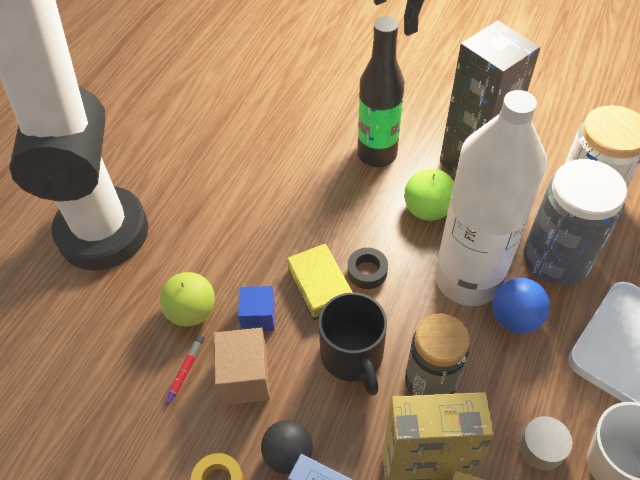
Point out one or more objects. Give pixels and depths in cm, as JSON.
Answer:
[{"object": "pen", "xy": [185, 368], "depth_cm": 82.6}, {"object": "jar", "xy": [574, 221], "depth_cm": 78.4}]

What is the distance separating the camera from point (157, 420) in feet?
2.626

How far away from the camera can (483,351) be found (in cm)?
84.1

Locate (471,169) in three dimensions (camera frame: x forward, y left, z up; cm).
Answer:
(69.8, -15.3, 7.1)

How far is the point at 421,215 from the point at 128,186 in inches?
16.69

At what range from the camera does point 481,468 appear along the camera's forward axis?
76.1 centimetres

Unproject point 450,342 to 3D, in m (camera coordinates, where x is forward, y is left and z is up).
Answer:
(0.719, -0.136, -0.107)

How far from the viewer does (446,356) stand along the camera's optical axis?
2.328 feet

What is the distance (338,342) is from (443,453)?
8.98 inches

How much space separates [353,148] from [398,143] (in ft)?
0.233

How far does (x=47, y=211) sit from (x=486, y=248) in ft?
2.007

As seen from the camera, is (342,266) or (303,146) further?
(303,146)

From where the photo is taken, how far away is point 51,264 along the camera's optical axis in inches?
36.54

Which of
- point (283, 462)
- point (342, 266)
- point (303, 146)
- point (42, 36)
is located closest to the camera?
point (42, 36)

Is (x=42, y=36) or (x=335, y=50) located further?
(x=335, y=50)

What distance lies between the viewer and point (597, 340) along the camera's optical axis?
843 millimetres

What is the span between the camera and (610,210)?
2.521ft

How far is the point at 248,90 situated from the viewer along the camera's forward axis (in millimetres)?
1113
